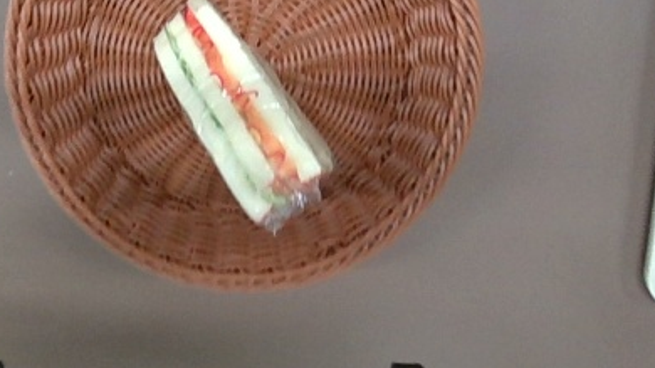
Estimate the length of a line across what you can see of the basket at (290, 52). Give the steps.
Physical size ≈ 28.8 cm
Edge pixels: (5, 52), (481, 52)
Size in pixels = 481 - 5 = 476 px
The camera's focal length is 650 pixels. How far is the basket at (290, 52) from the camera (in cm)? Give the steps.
Depth = focal length × physical size / size in pixels = 650 × 28.8 / 476 = 39.3 cm
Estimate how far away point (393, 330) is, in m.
0.51
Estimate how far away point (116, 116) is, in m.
0.45
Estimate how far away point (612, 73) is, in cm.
44.8
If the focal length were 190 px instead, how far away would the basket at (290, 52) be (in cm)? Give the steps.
Depth = focal length × physical size / size in pixels = 190 × 28.8 / 476 = 11.5 cm
